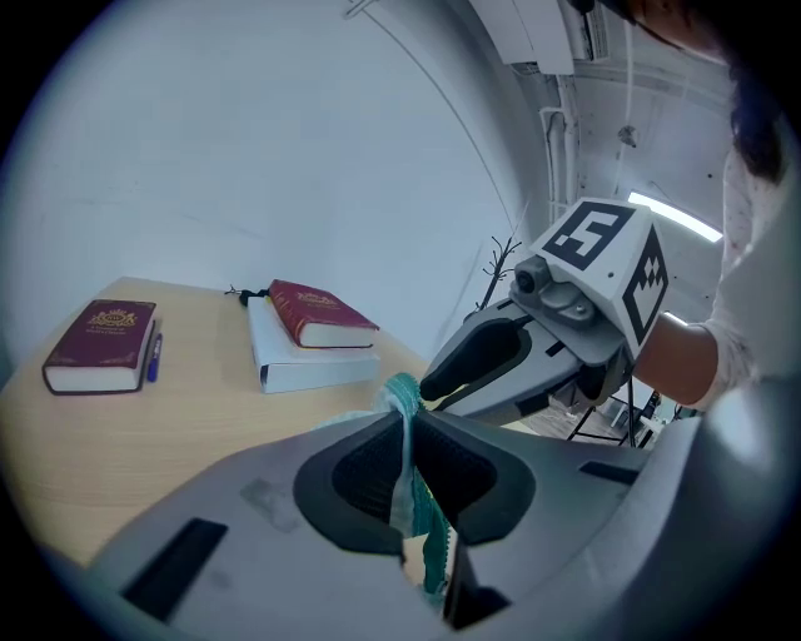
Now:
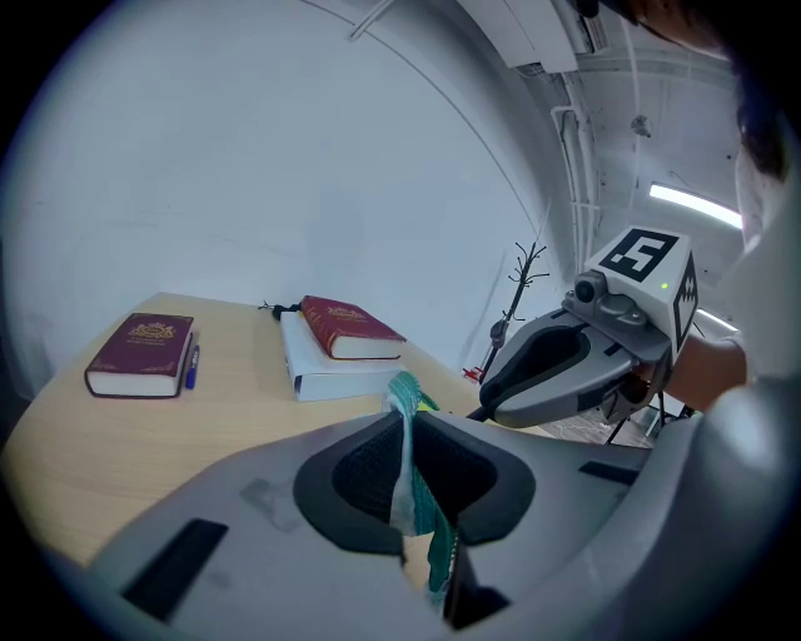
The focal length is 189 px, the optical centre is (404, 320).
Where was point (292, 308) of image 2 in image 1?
[259, 293]
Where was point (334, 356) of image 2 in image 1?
[303, 344]
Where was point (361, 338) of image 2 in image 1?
[331, 326]
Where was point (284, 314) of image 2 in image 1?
[251, 300]
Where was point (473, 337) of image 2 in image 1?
[446, 326]
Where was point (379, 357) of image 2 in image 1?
[351, 346]
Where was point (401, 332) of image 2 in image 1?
[373, 320]
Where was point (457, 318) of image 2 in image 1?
[430, 308]
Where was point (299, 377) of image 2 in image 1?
[265, 367]
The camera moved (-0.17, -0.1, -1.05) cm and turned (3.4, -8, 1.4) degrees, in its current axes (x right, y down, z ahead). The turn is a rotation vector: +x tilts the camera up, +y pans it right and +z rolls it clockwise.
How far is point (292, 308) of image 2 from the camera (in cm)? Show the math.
Same point in image 1: (259, 293)
Lens distortion: too large to triangulate
Estimated depth: about 65.3 cm
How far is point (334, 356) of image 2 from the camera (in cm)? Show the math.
Same point in image 1: (303, 344)
Lens distortion: small
Corrected for the turn = (303, 344) rotated by (-3.4, 8, -1.4) degrees = (335, 356)
Disparity in x = 335 - 334 = 1 px, too small to triangulate
Estimated depth: about 31.8 cm
